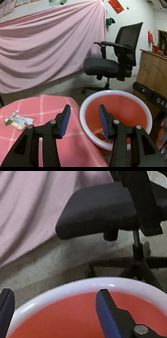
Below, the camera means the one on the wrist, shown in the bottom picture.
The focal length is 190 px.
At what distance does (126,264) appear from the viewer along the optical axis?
2.829 feet

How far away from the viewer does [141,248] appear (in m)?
0.786

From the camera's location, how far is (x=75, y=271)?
1215mm

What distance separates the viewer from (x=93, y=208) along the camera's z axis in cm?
55.5

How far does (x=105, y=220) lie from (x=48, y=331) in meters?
0.337

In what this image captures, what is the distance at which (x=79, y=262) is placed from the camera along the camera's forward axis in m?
1.247

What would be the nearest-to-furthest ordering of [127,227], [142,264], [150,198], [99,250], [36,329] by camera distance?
[36,329], [150,198], [127,227], [142,264], [99,250]

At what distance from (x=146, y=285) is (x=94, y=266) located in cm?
81.0

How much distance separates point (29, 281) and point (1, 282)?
18.7cm

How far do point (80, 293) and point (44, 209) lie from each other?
30.13 inches

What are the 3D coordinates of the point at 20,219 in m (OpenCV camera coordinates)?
(-0.330, -0.188, 0.937)

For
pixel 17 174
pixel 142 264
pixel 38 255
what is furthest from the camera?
pixel 38 255

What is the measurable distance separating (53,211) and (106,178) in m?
0.355

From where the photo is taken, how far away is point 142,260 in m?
0.797

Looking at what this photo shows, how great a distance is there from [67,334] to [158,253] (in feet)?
3.091

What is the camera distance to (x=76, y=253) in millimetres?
1211

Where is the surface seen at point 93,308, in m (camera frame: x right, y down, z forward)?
(0.019, 0.093, 0.312)

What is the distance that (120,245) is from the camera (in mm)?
1292

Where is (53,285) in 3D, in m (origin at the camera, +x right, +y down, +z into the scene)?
(-0.183, 0.194, 1.141)

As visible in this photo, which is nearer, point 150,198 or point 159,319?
point 159,319

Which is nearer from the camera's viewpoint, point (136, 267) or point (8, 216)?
point (136, 267)

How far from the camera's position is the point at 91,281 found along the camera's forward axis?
31.4 cm

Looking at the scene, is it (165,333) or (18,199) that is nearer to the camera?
(165,333)
